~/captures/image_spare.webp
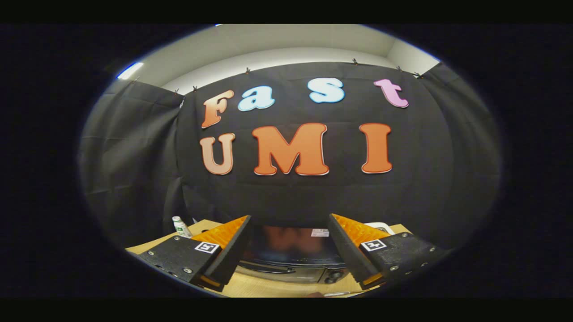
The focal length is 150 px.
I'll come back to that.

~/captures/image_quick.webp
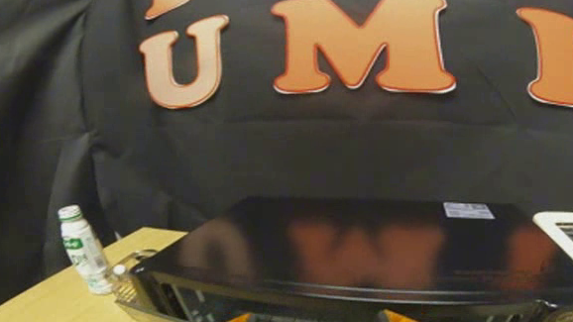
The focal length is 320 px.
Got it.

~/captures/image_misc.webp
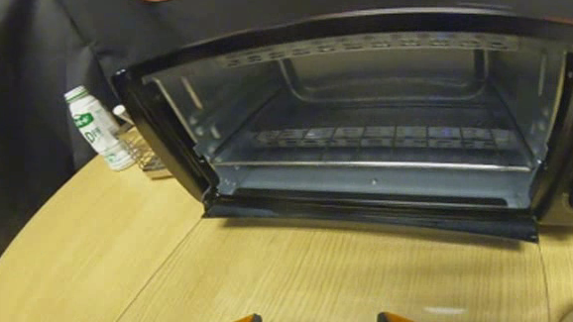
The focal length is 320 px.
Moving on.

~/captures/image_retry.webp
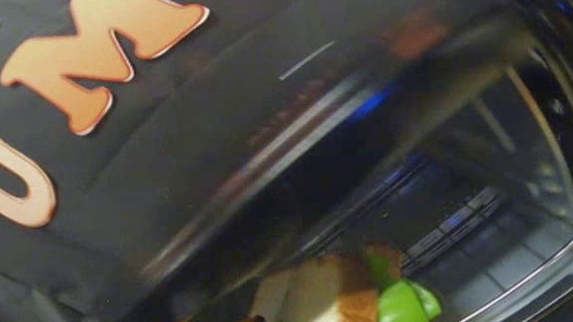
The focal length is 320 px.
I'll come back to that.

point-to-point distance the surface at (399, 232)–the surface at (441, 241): 4.1 cm
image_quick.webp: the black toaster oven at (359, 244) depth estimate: 25.7 cm
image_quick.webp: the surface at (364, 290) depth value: 18.4 cm
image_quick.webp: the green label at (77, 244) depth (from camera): 45.6 cm
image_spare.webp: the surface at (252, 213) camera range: 78.5 cm
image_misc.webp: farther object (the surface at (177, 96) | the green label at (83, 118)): the green label at (83, 118)
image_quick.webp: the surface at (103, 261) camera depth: 50.0 cm
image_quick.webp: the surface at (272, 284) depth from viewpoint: 20.1 cm
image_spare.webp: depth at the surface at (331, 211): 69.2 cm
